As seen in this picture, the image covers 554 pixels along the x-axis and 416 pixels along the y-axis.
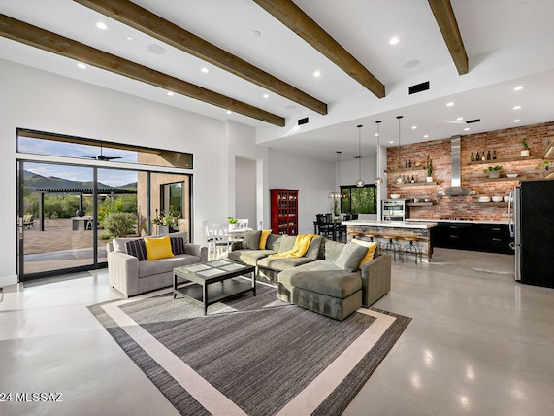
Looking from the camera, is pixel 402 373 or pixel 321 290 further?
pixel 321 290

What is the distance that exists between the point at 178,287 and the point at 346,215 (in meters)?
8.92

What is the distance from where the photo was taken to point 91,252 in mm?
6017

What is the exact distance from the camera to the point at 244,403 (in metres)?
1.92

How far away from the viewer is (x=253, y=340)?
2.79m

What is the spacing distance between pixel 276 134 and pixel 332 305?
6022 millimetres

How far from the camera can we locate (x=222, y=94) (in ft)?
20.6

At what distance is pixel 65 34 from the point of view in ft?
13.5

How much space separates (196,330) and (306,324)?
124 centimetres

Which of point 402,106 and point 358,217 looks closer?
point 402,106

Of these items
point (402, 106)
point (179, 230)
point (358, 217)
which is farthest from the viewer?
point (358, 217)

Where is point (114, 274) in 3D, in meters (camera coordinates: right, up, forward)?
(-2.58, -1.06, 4.38)

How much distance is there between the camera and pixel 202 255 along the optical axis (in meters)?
5.15

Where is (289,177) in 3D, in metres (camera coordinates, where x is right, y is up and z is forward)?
(0.50, 1.18, 10.44)

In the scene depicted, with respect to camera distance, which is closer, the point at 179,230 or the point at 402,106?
the point at 402,106

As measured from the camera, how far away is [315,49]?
4130mm

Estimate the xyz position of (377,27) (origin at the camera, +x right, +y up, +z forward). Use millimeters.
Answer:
(1440, 2562, 3804)

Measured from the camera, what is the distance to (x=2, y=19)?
3.71 metres

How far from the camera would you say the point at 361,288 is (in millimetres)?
3556

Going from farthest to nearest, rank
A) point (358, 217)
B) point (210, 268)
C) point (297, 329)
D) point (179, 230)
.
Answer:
point (358, 217)
point (179, 230)
point (210, 268)
point (297, 329)

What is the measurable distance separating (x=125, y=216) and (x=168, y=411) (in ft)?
18.1

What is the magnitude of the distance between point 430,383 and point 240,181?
326 inches

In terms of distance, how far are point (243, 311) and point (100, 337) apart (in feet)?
5.12
